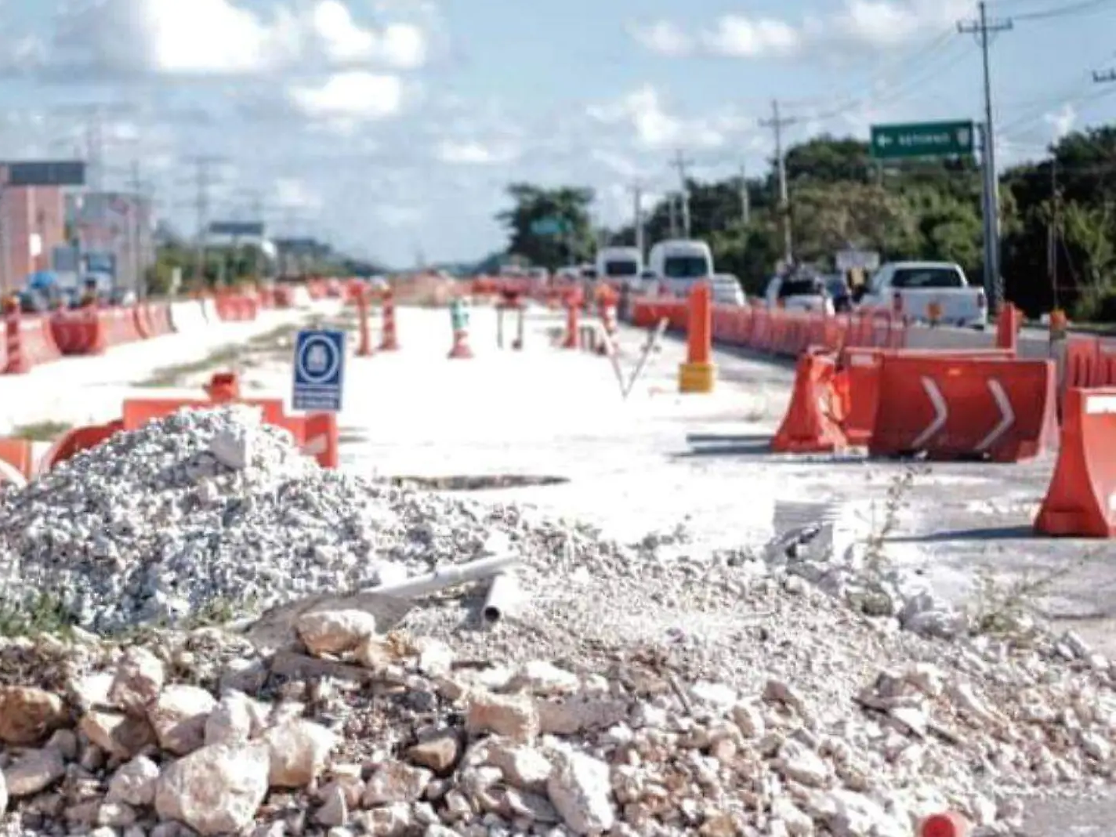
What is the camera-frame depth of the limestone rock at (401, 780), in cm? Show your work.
Edges: (365, 784), (432, 776)
Physical size across the view ≈ 22.6 cm
Apparent size = sqrt((432 - 365)^2 + (784 - 776)^2) = 67 px
Focal length ≈ 2520 px
Depth = focal length * physical size / apparent size = 2520 * 22.6 / 67 = 850.0 cm
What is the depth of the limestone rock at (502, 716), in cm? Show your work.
Edges: (465, 712), (540, 724)
Physical size across the view ≈ 26.0 cm
Apparent size = sqrt((540 - 465)^2 + (724 - 712)^2) = 76 px
Depth = focal length * physical size / apparent size = 2520 * 26.0 / 76 = 862.1 cm
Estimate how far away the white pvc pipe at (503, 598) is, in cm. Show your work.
Edges: (509, 571), (491, 625)
Physical size across the view ≈ 22.4 cm
Apparent size = sqrt((509 - 491)^2 + (625 - 571)^2) = 57 px
Depth = focal length * physical size / apparent size = 2520 * 22.4 / 57 = 990.3 cm
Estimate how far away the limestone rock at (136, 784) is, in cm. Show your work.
Edges: (108, 782), (156, 781)
Physical size across the view ≈ 16.4 cm
Apparent size = sqrt((156 - 108)^2 + (782 - 781)^2) = 48 px
Depth = focal length * physical size / apparent size = 2520 * 16.4 / 48 = 861.0 cm
